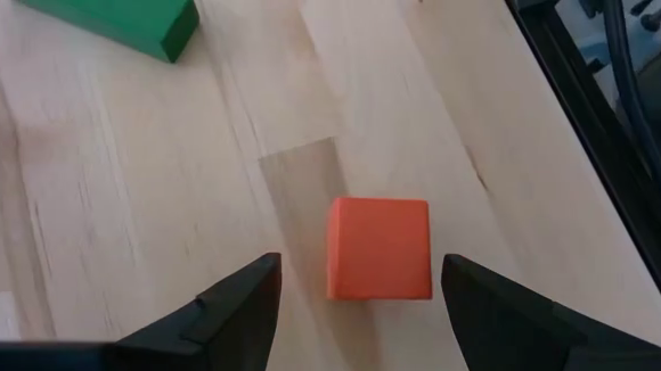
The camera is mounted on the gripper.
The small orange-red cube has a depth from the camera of 4.4 inches.
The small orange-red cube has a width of 1.2 inches.
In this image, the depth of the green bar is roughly 5.5 inches.
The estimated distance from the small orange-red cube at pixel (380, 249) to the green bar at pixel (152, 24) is 4.8 inches.
